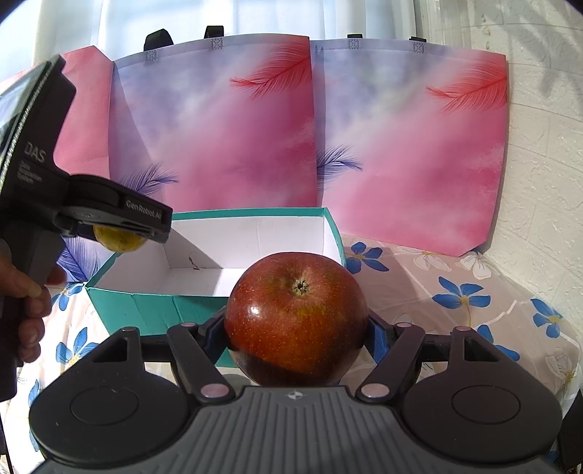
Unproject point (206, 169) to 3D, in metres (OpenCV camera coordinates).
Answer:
(-0.160, -0.139, 0.461)

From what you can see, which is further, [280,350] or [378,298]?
[378,298]

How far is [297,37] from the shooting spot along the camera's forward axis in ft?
1.264

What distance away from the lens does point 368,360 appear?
27.9cm

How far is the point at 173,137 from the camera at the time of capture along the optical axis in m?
0.419

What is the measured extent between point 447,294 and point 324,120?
1.247 ft

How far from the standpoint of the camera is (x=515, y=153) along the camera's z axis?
334mm

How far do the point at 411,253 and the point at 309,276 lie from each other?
0.433 metres

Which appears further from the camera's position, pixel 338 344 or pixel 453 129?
pixel 453 129

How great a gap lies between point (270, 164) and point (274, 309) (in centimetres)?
42.7

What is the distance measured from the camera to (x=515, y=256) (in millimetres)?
378

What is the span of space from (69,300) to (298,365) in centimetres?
50.3

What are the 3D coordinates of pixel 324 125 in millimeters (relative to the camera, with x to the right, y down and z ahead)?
(57, -231, 485)

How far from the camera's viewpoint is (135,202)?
14.1 centimetres

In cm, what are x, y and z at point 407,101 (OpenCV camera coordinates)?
(20.2, -25.9, 40.4)

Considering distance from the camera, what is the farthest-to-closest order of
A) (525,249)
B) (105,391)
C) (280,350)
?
1. (525,249)
2. (280,350)
3. (105,391)

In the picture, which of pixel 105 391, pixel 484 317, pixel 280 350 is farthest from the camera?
pixel 484 317

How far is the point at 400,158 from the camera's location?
1.482ft

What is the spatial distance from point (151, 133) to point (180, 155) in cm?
7.1

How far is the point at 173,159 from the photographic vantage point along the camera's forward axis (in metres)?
0.435

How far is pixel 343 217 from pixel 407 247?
0.142 m

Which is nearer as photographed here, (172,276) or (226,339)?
(226,339)

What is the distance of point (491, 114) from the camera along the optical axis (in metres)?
0.332
